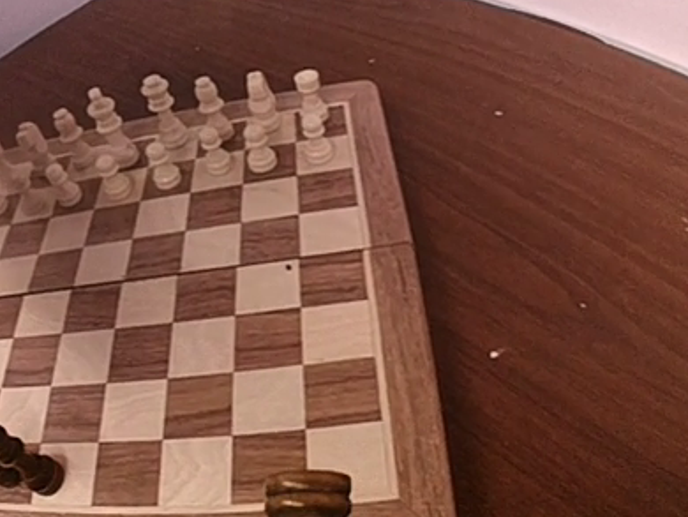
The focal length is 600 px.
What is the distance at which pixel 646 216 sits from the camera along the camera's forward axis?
312 mm

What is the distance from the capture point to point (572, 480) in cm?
22.9

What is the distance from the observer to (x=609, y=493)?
22.3 centimetres

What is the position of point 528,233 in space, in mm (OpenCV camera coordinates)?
(100, -13, 314)

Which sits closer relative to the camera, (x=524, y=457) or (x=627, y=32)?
(x=524, y=457)

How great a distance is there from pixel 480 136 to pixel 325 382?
7.89 inches

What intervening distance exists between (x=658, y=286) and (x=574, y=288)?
47 mm

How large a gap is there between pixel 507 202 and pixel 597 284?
7.2cm

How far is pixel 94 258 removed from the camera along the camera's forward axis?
1.000 ft

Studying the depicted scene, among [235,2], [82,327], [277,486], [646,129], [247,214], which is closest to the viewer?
[277,486]

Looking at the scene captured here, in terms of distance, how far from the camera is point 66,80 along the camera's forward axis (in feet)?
1.605

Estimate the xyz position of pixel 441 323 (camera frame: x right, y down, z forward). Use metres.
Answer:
(0.047, 0.031, 0.286)

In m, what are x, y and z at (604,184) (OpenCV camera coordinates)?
(0.154, -0.043, 0.331)

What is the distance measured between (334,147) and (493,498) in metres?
0.206

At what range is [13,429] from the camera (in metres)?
0.243

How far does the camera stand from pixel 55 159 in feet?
1.219

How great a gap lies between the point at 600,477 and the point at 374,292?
0.428ft

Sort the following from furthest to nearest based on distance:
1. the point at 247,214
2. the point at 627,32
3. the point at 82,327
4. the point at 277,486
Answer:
the point at 627,32 → the point at 247,214 → the point at 82,327 → the point at 277,486

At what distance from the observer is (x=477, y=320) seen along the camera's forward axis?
0.285 metres

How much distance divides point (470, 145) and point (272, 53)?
0.626 feet

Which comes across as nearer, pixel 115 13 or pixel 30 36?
pixel 115 13

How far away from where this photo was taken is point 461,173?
349 mm

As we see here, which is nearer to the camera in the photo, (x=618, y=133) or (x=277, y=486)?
(x=277, y=486)
